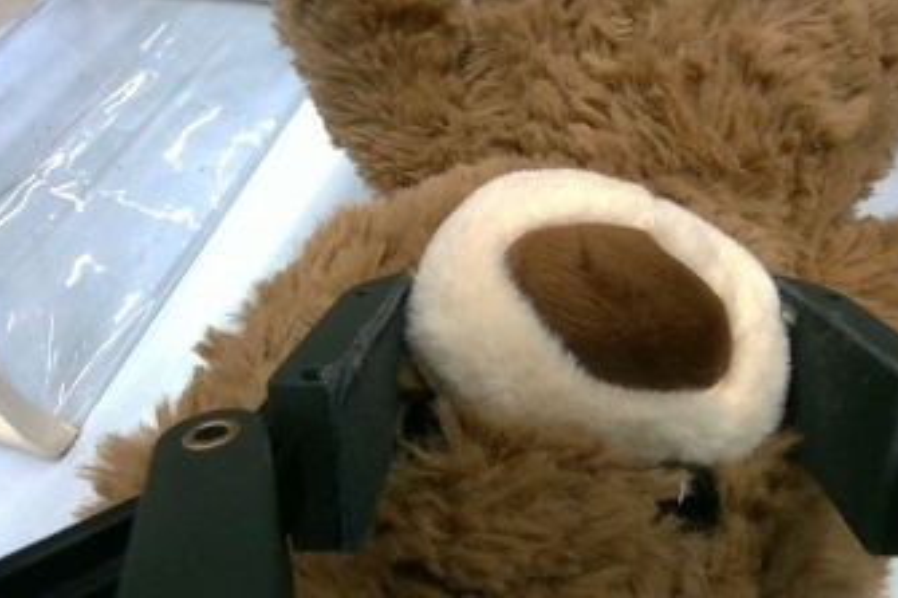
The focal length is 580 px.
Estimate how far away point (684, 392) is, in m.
0.09
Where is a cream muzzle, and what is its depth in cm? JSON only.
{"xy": [599, 309], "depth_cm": 9.3}
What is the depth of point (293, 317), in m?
0.10
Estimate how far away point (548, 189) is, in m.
0.11
